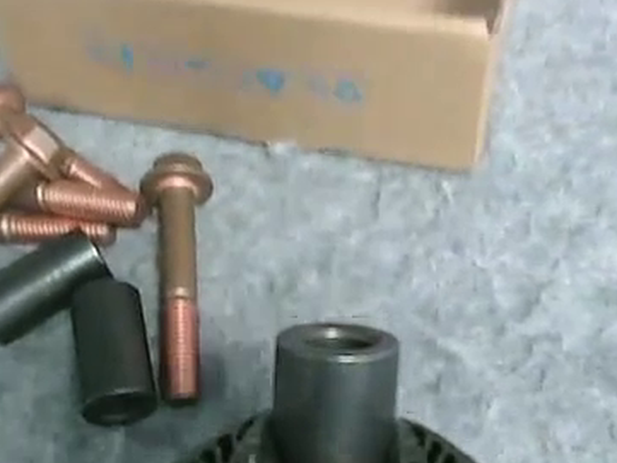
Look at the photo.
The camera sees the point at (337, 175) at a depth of 23.7 cm.
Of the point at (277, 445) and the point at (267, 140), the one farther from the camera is the point at (267, 140).
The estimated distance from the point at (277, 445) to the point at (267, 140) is 14.1 cm.
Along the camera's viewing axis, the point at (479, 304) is 20.3 cm out.
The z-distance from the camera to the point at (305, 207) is 23.0 cm.
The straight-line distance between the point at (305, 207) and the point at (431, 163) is 4.0 cm.
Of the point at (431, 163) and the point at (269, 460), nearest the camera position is the point at (269, 460).
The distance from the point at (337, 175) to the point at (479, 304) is 6.2 cm.
